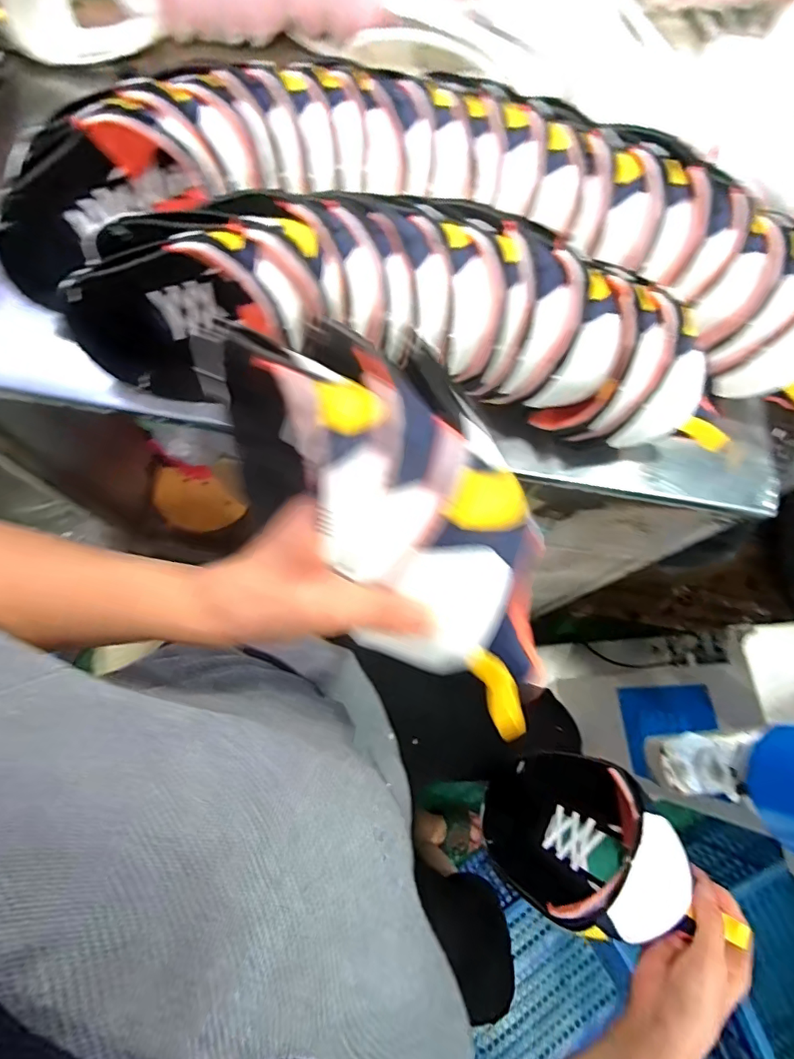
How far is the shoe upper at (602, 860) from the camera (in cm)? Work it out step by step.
Edge pixels: (485, 845), (685, 847)
Actual span ≈ 20.8 cm
Span in the image = √((685 − 485)² + (847 − 845)²) = 200 px
Focal length ≈ 480 px
Depth = focal length × actual span / span in the image = 480 × 20.8 / 200 = 49.9 cm
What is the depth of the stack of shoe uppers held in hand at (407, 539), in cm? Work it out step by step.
Edge pixels: (227, 330), (523, 730)
Actual span ≈ 26.3 cm
Span in the image = √((523 − 227)² + (730 − 330)²) = 498 px
Depth = focal length × actual span / span in the image = 480 × 26.3 / 498 = 25.3 cm
